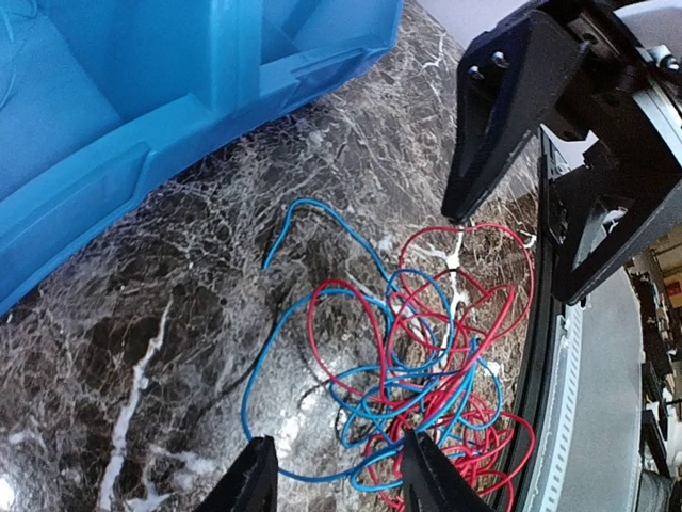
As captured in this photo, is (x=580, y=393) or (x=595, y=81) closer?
(x=595, y=81)

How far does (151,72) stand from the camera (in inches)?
4.73

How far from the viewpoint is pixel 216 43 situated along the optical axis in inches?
3.95

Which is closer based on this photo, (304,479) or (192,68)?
(192,68)

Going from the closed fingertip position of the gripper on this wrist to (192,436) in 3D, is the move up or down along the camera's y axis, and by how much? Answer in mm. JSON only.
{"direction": "down", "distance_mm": 18}

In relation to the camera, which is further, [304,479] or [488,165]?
[304,479]

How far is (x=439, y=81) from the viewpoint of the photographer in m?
0.372

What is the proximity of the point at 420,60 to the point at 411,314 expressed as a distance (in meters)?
0.302

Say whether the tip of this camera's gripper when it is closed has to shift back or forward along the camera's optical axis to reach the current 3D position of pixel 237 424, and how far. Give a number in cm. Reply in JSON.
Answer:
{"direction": "forward", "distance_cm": 4.9}

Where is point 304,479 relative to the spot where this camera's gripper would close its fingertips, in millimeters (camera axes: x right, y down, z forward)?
(-15, 46, 53)

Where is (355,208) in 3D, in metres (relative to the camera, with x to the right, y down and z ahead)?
(0.014, -0.030, 0.223)

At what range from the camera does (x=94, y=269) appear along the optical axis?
12.9 centimetres

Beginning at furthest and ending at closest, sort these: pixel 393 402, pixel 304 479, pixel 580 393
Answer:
pixel 580 393
pixel 393 402
pixel 304 479

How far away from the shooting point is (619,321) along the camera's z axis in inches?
20.11

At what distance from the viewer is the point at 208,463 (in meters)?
0.128

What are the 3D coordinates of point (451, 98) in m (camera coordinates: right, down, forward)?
(0.135, -0.179, 0.372)

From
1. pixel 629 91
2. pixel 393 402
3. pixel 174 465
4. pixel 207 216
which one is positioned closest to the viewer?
pixel 629 91

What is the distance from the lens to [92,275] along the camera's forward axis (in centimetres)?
12.7

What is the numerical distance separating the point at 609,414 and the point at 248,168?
0.535 m

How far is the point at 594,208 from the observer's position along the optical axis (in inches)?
5.58

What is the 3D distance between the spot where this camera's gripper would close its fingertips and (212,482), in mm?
73

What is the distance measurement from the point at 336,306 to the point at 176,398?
93mm

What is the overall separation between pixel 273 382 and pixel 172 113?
0.389 feet

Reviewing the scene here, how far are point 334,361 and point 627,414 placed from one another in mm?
584

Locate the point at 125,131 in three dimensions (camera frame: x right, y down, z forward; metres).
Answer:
(-0.065, -0.039, 0.098)

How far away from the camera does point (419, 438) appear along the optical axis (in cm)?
8.4

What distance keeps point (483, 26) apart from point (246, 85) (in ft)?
1.884
